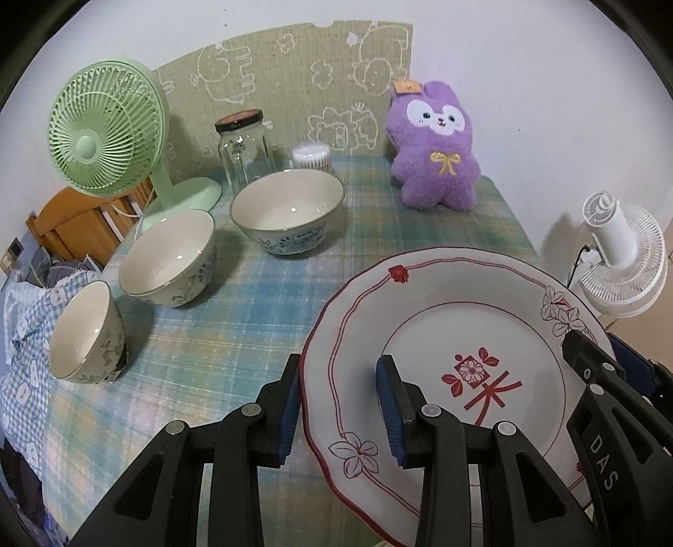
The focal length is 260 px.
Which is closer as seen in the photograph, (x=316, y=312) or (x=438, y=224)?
(x=316, y=312)

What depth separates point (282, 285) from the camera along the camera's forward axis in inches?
10.75

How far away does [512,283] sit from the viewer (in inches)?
5.63

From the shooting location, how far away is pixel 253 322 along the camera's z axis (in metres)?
0.25

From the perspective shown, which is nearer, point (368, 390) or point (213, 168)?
point (368, 390)

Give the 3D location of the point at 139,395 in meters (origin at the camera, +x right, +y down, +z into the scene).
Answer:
(-0.210, 0.107, 0.196)

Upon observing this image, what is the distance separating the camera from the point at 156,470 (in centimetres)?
4.7

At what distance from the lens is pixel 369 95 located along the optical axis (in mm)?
340

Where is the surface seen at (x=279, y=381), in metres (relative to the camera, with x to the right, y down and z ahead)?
(-0.024, 0.034, 0.096)

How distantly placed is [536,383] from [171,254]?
14.46 inches

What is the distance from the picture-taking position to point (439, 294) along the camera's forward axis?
0.16 m

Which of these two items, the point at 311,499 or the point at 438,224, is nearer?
the point at 311,499

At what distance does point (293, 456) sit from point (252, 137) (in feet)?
1.22

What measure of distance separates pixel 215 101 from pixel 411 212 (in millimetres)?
407

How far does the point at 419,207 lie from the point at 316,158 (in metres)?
0.16

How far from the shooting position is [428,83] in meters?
0.29

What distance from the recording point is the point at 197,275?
0.718 feet

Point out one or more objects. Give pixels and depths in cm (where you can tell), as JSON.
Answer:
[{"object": "green fan", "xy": [105, 131]}, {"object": "glass jar", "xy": [244, 147]}, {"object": "white plate", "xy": [441, 320], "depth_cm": 15.1}, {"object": "purple plush", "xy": [437, 160], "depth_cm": 29.8}]
